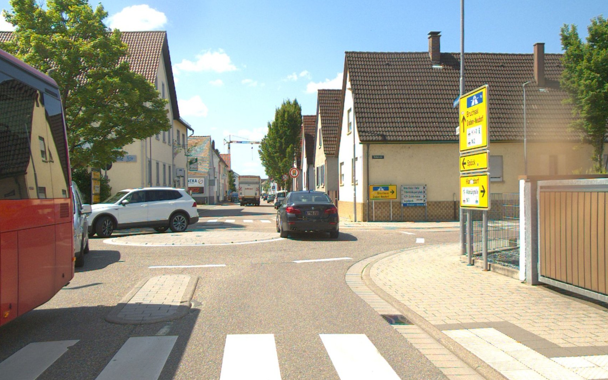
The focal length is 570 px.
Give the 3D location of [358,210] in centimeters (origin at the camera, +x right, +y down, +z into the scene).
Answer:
(280, 99, 2972)

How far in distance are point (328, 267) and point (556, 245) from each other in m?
4.57

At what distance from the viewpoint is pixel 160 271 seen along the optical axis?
36.3ft

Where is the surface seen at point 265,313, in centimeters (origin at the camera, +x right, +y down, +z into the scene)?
(-50, 152, 746)

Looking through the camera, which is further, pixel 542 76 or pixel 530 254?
pixel 542 76

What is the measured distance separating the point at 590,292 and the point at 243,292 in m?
4.91

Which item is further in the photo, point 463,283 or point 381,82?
point 381,82

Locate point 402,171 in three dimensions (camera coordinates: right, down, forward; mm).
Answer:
(4927, -865, 28511)

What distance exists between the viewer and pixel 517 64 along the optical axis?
107 feet

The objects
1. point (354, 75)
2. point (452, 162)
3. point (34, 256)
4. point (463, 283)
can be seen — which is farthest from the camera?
point (354, 75)

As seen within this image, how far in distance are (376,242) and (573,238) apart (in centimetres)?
893

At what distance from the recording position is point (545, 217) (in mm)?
8918

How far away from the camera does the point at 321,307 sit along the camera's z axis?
25.1 feet

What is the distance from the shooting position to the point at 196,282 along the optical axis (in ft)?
31.3

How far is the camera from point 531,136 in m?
29.0

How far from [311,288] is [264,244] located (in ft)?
23.5

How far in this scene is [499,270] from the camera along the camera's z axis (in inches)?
409

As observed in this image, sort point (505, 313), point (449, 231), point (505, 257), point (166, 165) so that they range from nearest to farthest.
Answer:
1. point (505, 313)
2. point (505, 257)
3. point (449, 231)
4. point (166, 165)

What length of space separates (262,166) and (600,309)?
2417 inches

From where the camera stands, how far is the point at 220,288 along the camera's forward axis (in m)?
9.10

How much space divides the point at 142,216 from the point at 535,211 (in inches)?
588

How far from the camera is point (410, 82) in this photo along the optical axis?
3110 cm

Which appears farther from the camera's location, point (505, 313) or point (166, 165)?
point (166, 165)
